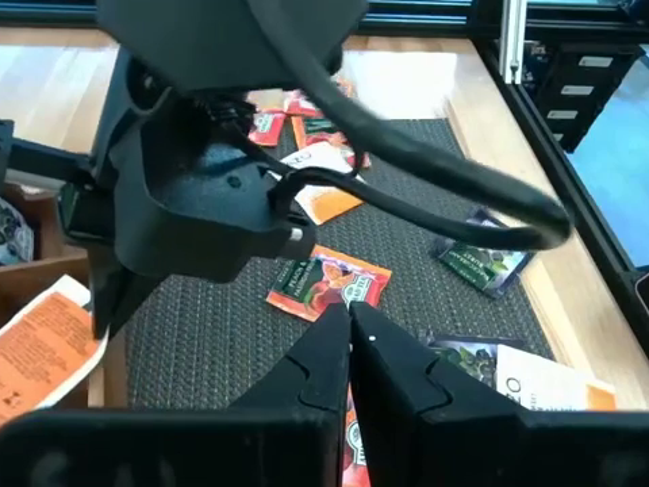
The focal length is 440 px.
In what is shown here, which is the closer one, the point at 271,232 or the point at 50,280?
the point at 271,232

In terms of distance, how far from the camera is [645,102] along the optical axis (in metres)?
2.03

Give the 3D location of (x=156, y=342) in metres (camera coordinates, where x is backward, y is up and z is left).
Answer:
(-0.294, -0.068, 0.115)

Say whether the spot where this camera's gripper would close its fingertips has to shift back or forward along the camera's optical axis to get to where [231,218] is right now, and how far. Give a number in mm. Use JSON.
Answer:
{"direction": "forward", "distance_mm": 44}

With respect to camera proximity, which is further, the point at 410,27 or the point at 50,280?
the point at 410,27

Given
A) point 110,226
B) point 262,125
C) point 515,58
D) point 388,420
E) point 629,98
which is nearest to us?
point 388,420

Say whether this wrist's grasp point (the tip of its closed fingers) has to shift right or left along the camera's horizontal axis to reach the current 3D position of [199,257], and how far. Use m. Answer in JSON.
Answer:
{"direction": "left", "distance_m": 0.052}

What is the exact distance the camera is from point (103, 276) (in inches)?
8.24

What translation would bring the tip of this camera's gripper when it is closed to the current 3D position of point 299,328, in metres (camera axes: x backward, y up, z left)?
(-0.201, -0.040, 0.024)

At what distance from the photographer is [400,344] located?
0.08 metres

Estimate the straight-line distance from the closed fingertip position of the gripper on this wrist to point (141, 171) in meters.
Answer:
0.09

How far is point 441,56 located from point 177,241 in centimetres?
51.5

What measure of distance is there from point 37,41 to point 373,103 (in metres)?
0.41

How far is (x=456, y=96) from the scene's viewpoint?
1.663 ft

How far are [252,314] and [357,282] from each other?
0.269 ft

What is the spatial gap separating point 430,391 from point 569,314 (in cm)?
32.4

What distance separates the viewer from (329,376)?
67 millimetres

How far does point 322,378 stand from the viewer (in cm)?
6.7

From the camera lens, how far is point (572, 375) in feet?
0.99

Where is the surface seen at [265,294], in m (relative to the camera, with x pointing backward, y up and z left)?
(-0.325, -0.038, 0.044)

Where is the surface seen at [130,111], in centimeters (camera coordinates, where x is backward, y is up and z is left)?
(-16.8, 5.1, 7.6)

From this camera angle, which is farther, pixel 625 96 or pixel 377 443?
pixel 625 96

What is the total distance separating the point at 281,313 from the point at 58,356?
5.63 inches

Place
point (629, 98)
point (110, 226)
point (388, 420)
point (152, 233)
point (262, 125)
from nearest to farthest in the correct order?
point (388, 420) < point (152, 233) < point (110, 226) < point (262, 125) < point (629, 98)

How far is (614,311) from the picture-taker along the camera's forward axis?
1.126ft

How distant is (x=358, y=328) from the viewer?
0.09m

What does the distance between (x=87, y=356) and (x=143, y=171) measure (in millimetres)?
138
